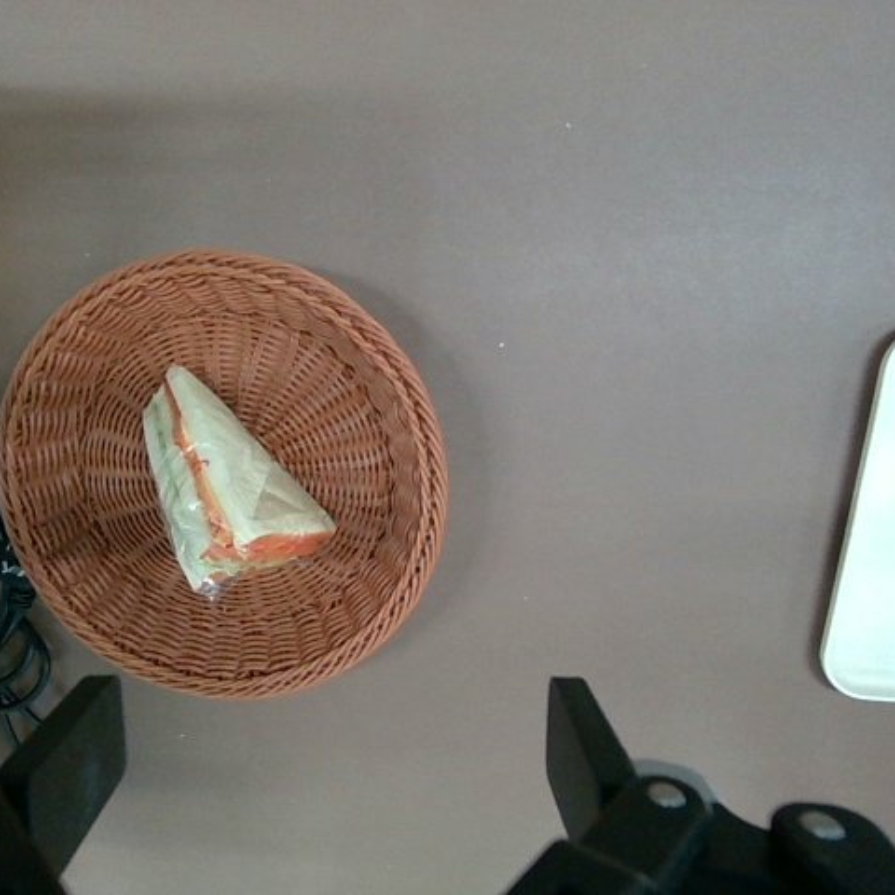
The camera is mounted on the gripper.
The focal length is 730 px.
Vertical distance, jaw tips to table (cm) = 34
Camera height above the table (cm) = 49
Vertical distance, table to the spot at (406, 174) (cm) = 0
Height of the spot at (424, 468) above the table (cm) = 6
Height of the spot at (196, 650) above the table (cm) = 3
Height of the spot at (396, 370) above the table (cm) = 6
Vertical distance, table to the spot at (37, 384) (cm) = 5
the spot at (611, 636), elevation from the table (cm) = 0
